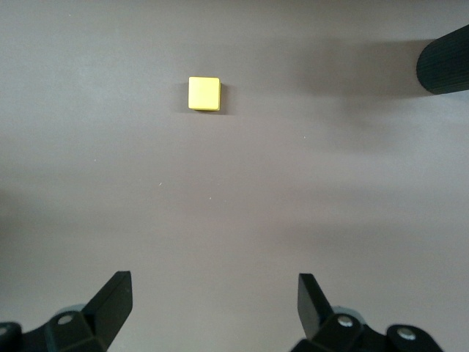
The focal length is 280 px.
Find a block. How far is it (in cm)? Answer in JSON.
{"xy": [204, 88], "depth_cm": 46.1}
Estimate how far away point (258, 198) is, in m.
0.543
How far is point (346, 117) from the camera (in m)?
0.515
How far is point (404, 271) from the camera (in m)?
0.568
